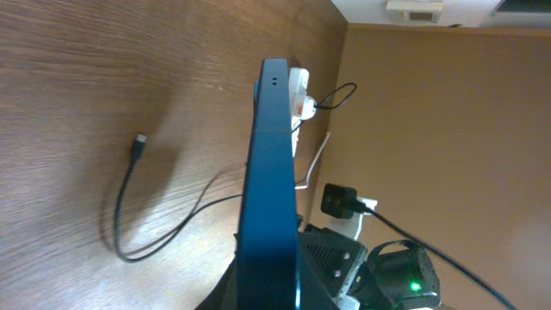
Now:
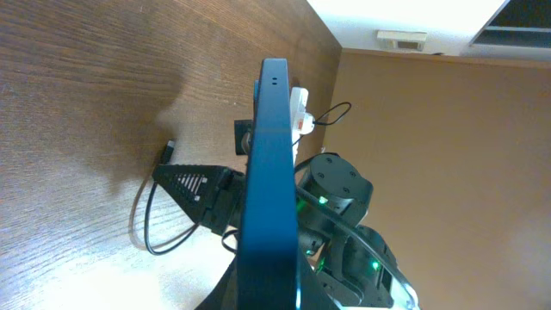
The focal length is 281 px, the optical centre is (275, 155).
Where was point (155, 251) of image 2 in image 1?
[129, 258]
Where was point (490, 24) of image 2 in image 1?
out of view
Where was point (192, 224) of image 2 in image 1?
[177, 224]
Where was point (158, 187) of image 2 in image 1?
[128, 187]
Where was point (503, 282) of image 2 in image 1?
[520, 274]
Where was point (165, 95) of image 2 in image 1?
[129, 81]
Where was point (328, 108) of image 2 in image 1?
[332, 89]
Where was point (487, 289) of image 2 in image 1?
[503, 280]
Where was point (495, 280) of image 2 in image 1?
[512, 271]
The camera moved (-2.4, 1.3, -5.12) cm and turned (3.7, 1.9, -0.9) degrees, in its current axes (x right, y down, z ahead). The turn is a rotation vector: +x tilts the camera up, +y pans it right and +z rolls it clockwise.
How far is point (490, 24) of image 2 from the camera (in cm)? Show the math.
Match in image 1: out of view, so can't triangulate
Depth by eye ≈ 61.1 cm
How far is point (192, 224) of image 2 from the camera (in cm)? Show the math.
Match in image 1: (177, 224)
Lens distortion: small
Corrected for the turn = (177, 224) rotated by (-3.7, -1.9, 0.9) degrees = (163, 243)
Shift in x = 163 - 192 = -29 px
Pixels from centre = 163 - 275 = -112 px
Depth = (focal length · move right - pixels from centre · move ahead) / shift = (281 · (-2.4) - (-112) · (-5.12)) / (-29) = (-674.4 - 573.44) / (-29) = -1247.84 / (-29) = 43.0 cm
